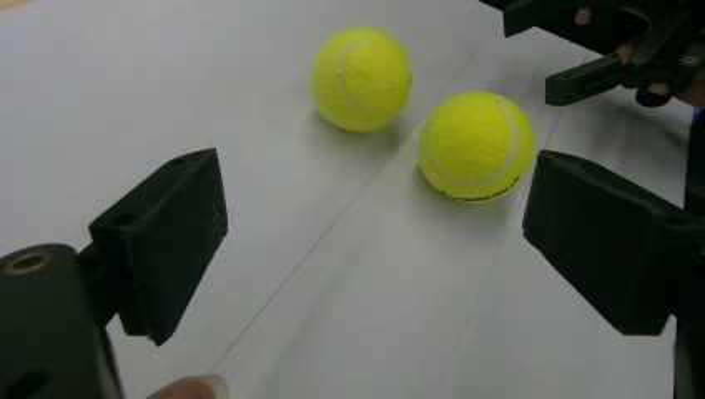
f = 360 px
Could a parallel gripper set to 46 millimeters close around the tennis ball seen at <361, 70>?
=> No.
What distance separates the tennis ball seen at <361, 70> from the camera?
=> Roughly 209 millimeters from the viewpoint.
